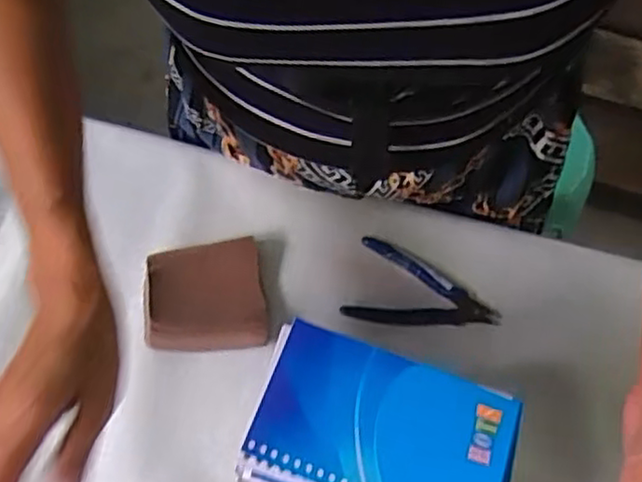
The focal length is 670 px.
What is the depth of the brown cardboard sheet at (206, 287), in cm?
51.4
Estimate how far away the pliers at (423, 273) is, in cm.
52.6
